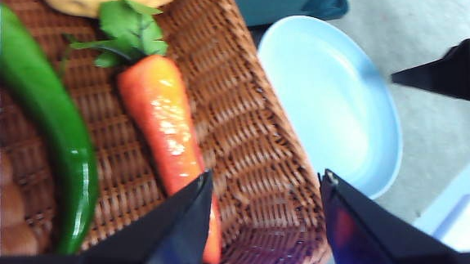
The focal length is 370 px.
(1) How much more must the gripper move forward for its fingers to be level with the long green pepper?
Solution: Looking down the gripper's axis, the fingertips are behind the long green pepper by 0.073 m.
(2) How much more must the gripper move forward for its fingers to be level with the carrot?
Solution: Looking down the gripper's axis, the fingertips are behind the carrot by 0.100 m.
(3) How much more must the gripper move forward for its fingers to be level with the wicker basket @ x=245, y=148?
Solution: Looking down the gripper's axis, the fingertips are behind the wicker basket by 0.134 m.
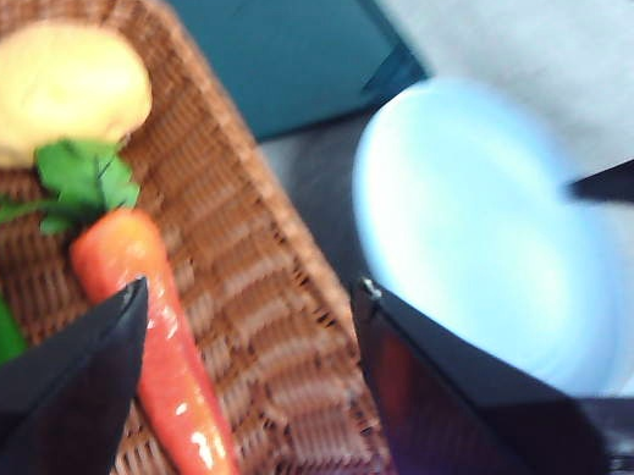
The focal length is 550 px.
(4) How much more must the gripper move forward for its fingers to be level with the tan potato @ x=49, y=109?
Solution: Looking down the gripper's axis, the fingertips are behind the tan potato @ x=49, y=109 by 0.125 m.
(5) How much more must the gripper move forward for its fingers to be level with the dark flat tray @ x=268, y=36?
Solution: Looking down the gripper's axis, the fingertips are behind the dark flat tray @ x=268, y=36 by 0.329 m.
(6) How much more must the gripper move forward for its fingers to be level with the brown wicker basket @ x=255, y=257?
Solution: Looking down the gripper's axis, the fingertips are behind the brown wicker basket @ x=255, y=257 by 0.125 m.
